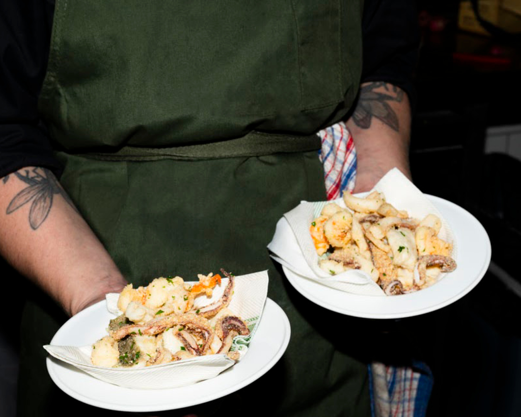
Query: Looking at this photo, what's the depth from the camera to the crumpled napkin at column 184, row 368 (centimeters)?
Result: Estimated at 92.2 cm.
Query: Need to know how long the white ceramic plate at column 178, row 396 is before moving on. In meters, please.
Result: 0.214 m end to end.
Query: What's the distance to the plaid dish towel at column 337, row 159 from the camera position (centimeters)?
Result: Looks like 125.0 cm.
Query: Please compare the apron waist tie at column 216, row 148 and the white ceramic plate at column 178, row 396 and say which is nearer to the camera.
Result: Pretty sure it's the white ceramic plate.
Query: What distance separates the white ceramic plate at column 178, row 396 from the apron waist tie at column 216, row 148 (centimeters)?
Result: approx 33.8 cm
